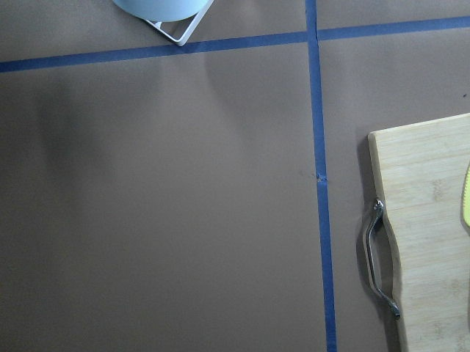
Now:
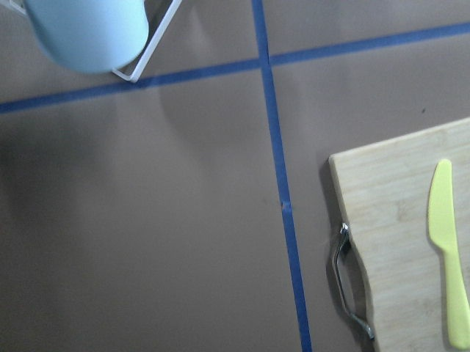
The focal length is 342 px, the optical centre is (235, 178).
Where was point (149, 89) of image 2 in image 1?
[195, 54]
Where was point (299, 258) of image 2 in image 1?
[330, 232]
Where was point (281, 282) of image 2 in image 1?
[311, 255]
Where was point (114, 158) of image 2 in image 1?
[156, 120]
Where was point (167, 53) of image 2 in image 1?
[216, 20]
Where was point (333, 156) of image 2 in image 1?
[373, 132]
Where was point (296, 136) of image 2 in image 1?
[337, 111]
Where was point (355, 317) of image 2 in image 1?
[382, 294]
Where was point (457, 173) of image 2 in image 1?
out of view
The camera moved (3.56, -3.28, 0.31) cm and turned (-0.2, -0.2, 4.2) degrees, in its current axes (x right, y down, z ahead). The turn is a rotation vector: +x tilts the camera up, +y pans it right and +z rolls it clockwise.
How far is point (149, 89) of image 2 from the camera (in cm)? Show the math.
Match in image 1: (195, 54)
Lens distortion: small
With the camera's turn undone = (195, 54) rotated by (0.2, 0.2, -4.2) degrees = (187, 56)
Shift in x = 187 - 149 = 38 px
Pixels from centre = 187 - 235 = -48 px
Depth = (focal length * move right - pixels from centre * move ahead) / shift = (342 * 3.56 - (-48) * 0.31) / 38 = (1217.52 - (-14.88)) / 38 = 1232.4 / 38 = 32.4 cm
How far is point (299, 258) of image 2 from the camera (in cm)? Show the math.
Match in image 1: (330, 232)
Lens distortion: small
With the camera's turn undone = (330, 232) rotated by (0.2, 0.2, -4.2) degrees = (335, 224)
Shift in x = 335 - 299 = 36 px
Pixels from centre = 335 - 235 = 100 px
Depth = (focal length * move right - pixels from centre * move ahead) / shift = (342 * 3.56 - 100 * 0.31) / 36 = (1217.52 - 31) / 36 = 1186.52 / 36 = 33.0 cm
